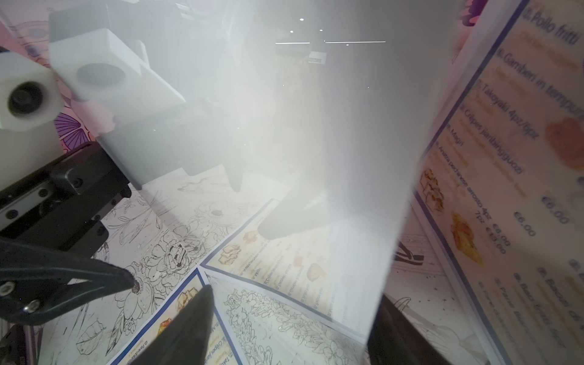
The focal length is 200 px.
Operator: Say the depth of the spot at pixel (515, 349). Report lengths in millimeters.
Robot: 140
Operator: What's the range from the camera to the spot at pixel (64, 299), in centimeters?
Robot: 12.7
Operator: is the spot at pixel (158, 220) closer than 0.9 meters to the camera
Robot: Yep
